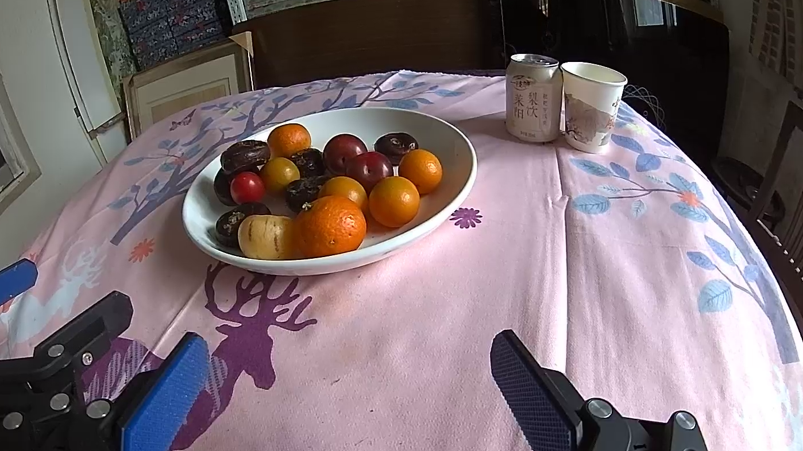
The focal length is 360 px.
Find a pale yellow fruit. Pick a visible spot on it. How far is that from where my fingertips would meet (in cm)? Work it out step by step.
Where the fingertips would meet: pixel (353, 333), depth ≈ 12.9 cm
Pale yellow fruit: pixel (263, 236), depth ≈ 21.8 cm
Forward = object depth − fingertip depth = 21.8 − 12.9 = 8.9 cm
Right of the fingertips ≈ -5.6 cm
Down from the fingertips ≈ -3.6 cm
Distance = √(forward² + right² + down²) = √(8.9² + (-5.6)² + (-3.6)²) = 11.1 cm
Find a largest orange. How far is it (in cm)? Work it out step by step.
Location: (334, 226)
Edges: (295, 234), (363, 216)
Span in pixels = √((363 − 295)² + (234 − 216)²) = 70 px
Real span ≈ 4.3 cm
Distance from the camera = focal length × real span / span in pixels = 360 × 4.3 / 70 = 22.1 cm
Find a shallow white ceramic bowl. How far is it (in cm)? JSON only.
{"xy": [436, 135], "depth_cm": 33.0}
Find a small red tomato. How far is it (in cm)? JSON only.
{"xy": [248, 187], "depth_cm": 27.8}
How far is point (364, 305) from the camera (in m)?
0.219
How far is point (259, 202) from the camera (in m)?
0.290
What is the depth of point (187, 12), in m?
1.131
